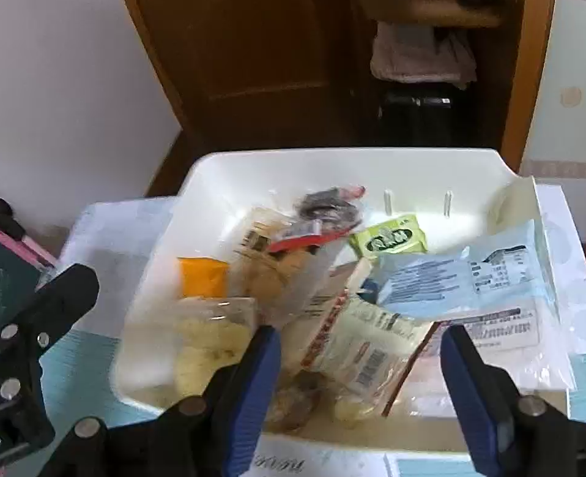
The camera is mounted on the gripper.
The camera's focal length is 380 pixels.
### does the surface at (x=463, y=184) sit closer to the lens than the surface at (x=441, y=416) does
a. No
b. Yes
a

### Distance of the surface at (x=314, y=316) from camera < 60cm?
a. Yes
b. No
a

### Which is farther away in this picture, the surface at (x=152, y=82) or the surface at (x=85, y=255)?
a. the surface at (x=152, y=82)
b. the surface at (x=85, y=255)
a

### Depth of the surface at (x=323, y=155) from the viewer?
a. 152.3cm
b. 71.0cm
c. 15.5cm
d. 33.1cm
d

### Say the depth of the surface at (x=226, y=142).
a. 73.9cm
b. 161.0cm
b

### Measure the straight-line distance from the surface at (x=314, y=316) to the surface at (x=463, y=184).
a. 79.6cm
b. 38.2cm
c. 165.7cm
d. 18.3cm
d

